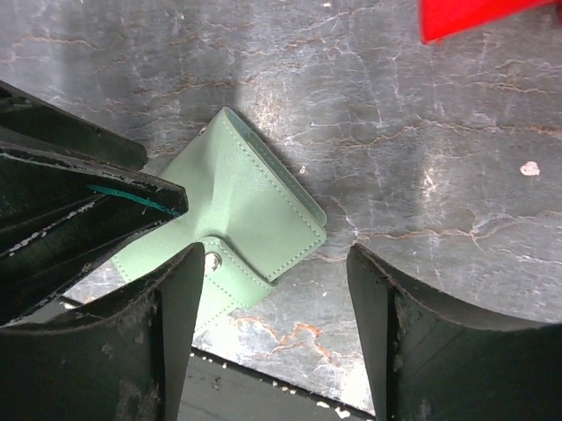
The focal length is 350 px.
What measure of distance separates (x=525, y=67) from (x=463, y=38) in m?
0.027

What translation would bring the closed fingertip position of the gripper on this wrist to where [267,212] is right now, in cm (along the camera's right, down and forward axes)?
(-0.3, -1.7, 1.0)

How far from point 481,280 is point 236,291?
0.118m

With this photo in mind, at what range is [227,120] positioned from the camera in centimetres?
15.7

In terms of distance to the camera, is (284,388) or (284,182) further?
(284,388)

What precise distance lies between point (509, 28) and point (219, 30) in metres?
0.124

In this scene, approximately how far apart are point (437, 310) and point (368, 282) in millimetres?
39

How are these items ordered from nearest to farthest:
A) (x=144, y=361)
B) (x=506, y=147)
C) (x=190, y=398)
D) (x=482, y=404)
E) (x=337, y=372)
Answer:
(x=482, y=404)
(x=144, y=361)
(x=506, y=147)
(x=337, y=372)
(x=190, y=398)

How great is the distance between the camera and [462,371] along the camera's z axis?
0.058 m

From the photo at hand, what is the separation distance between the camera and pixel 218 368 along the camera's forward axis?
8.31 inches

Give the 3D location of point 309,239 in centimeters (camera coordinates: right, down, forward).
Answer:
(1.4, 1.3, 15.9)

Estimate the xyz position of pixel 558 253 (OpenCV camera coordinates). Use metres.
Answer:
(0.123, 0.018, 0.151)

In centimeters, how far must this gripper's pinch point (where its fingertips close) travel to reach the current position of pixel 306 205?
2.8

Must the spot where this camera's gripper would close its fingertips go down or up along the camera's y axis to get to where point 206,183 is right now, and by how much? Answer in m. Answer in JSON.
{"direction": "up", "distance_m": 0.031}

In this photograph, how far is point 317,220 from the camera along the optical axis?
6.65 inches

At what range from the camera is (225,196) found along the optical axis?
16.3 cm

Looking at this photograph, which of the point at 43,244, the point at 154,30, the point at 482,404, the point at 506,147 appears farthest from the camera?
the point at 154,30

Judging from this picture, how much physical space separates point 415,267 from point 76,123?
0.173 metres

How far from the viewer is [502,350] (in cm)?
4.8

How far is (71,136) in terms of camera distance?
0.509 feet

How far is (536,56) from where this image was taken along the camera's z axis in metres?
0.136

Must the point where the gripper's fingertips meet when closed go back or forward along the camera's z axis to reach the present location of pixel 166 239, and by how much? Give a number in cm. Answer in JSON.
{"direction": "forward", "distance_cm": 3.0}

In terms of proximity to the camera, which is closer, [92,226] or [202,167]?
[92,226]

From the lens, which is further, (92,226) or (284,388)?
(284,388)

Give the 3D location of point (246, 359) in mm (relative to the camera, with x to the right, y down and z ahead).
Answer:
(-20, 88, 205)

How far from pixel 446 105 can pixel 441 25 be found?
4.4 centimetres

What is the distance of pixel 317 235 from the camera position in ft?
0.518
